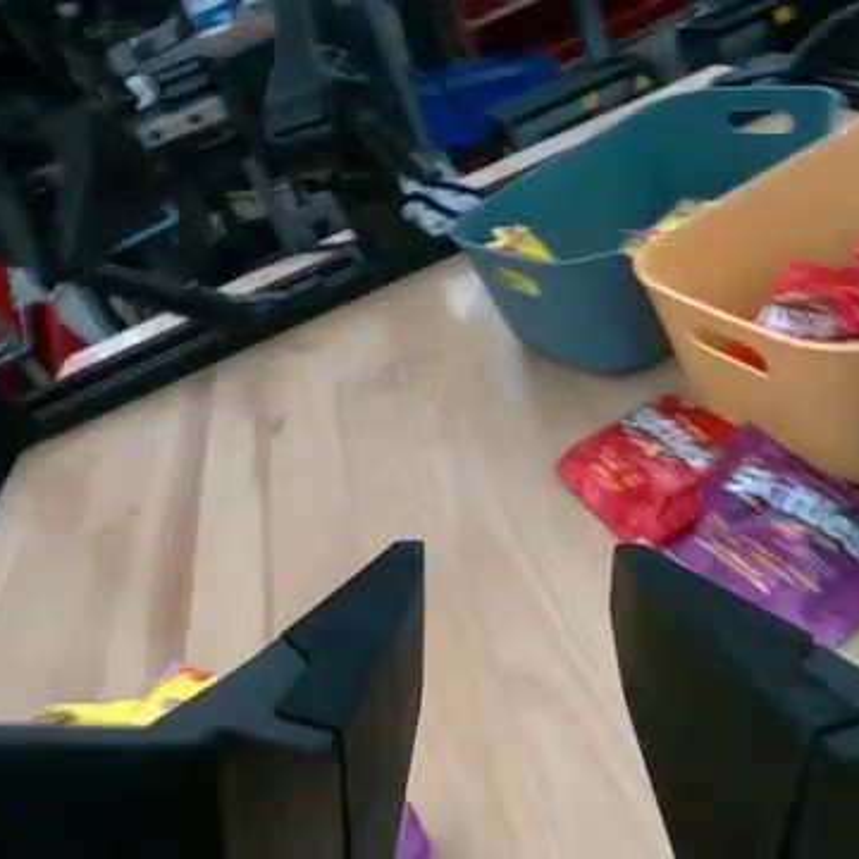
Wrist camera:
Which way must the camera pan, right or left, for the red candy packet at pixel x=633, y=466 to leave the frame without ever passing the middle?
Left
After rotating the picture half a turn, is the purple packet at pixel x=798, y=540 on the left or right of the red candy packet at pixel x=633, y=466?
Left
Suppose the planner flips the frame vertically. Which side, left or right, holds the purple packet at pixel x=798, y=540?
Right
